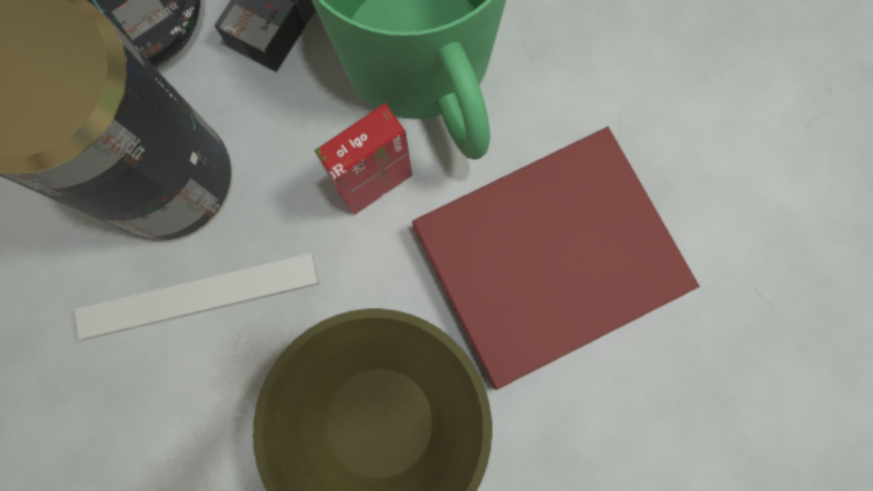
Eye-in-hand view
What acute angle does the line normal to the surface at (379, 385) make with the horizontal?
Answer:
90 degrees
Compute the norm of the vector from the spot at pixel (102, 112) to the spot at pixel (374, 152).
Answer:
10 cm
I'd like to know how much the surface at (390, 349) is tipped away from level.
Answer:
54 degrees
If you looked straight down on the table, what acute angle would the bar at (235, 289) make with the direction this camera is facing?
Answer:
80 degrees
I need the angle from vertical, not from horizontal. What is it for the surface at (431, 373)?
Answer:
36 degrees
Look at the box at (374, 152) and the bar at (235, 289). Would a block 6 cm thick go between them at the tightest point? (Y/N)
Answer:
N
